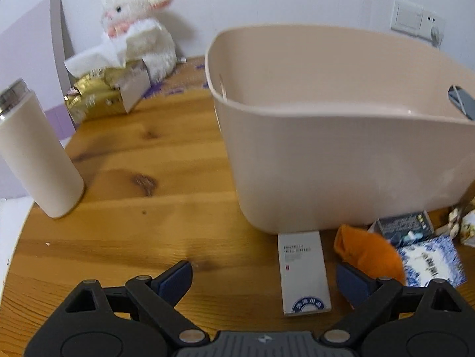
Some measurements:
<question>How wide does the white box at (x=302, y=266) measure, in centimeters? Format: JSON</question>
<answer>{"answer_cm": 3.2}</answer>
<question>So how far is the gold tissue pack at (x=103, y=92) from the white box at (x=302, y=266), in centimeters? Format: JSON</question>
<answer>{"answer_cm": 38.9}</answer>
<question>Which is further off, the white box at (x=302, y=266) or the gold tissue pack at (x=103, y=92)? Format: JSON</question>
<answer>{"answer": "gold tissue pack"}</answer>
